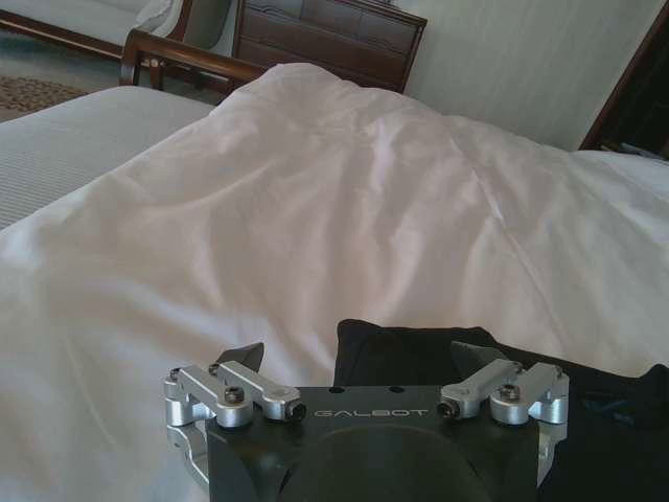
- what is distance of pixel x=105, y=268 to the camera
- Depth: 26.8 cm.
- So how far away from us is pixel x=247, y=109 in this picture?
- About 67.1 cm.
- In three-dimensional space, how far apart are pixel x=553, y=243 and pixel x=26, y=190?
- roughly 81.8 cm
- Pixel x=26, y=190 is how far from the camera?
- 65.8 cm from the camera.
- Give an estimate of the distance between pixel x=598, y=426 and pixel x=247, y=109.
- Estimated: 62.0 cm.
